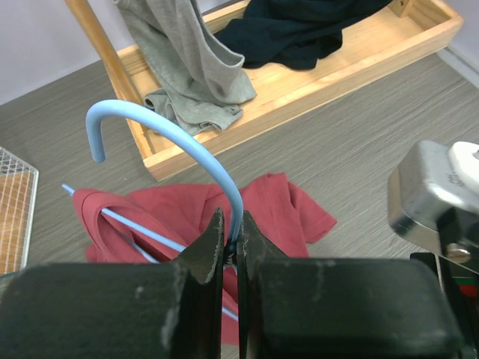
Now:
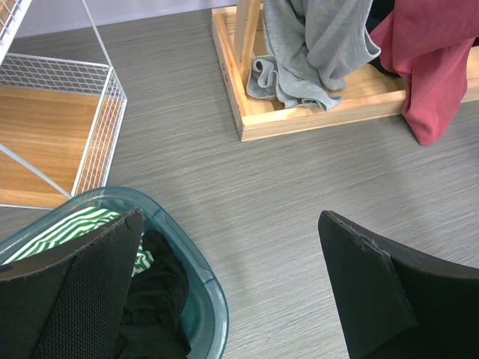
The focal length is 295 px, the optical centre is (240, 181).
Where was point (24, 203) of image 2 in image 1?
out of view
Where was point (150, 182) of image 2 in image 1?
[72, 250]
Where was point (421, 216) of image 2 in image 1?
[365, 210]
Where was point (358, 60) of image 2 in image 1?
[222, 75]
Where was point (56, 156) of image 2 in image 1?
out of view
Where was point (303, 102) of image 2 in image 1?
[202, 126]
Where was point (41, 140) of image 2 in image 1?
out of view
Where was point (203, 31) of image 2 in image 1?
[107, 80]
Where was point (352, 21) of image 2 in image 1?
[194, 38]
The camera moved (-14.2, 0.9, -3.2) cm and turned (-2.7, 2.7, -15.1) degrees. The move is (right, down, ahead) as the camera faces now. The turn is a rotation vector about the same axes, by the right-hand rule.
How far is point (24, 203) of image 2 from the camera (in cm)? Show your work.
Same point in image 1: out of view, so can't triangulate
Depth by eye ≈ 40.7 cm
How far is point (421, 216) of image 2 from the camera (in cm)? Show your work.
Same point in image 1: (365, 210)
Lens distortion: small
Corrected for the turn = (365, 210) rotated by (2.7, -2.7, 15.1) degrees = (339, 225)
Parallax in x = 339 - 421 = -82 px
Pixels from centre = 339 - 240 = 99 px
Depth = (focal length · move right - pixels from centre · move ahead) / parallax = (295 · (-14.2) - 99 · (-3.2)) / (-82) = (-4189 - (-316.8)) / (-82) = -3872.2 / (-82) = 47.2 cm
